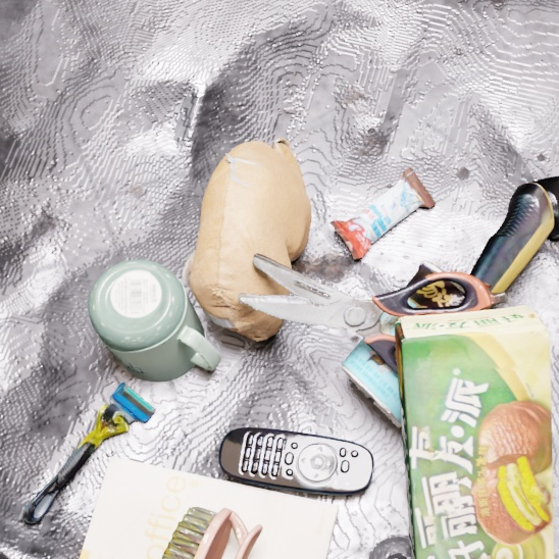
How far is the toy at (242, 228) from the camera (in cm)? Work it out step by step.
Opposite edges: (284, 140), (238, 335)
Actual size ≈ 18.0 cm
Size in pixels = √((284 - 238)² + (335 - 140)²) = 200 px
Focal length ≈ 940 px
Distance = focal length × actual size / size in pixels = 940 × 18.0 / 200 = 84.6 cm
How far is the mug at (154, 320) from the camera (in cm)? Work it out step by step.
Opposite edges: (115, 264), (175, 379)
Actual size ≈ 11.2 cm
Size in pixels = √((175 - 115)² + (379 - 264)²) = 130 px
Distance = focal length × actual size / size in pixels = 940 × 11.2 / 130 = 81.0 cm
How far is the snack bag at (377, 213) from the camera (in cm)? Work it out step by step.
Opposite edges: (343, 242), (422, 184)
Actual size ≈ 9.5 cm
Size in pixels = √((422 - 343)² + (242 - 184)²) = 98 px
Distance = focal length × actual size / size in pixels = 940 × 9.5 / 98 = 91.1 cm
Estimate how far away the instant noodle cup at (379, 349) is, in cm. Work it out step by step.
Opposite edges: (471, 275), (374, 405)
Actual size ≈ 14.3 cm
Size in pixels = √((471 - 374)² + (405 - 275)²) = 162 px
Distance = focal length × actual size / size in pixels = 940 × 14.3 / 162 = 83.0 cm
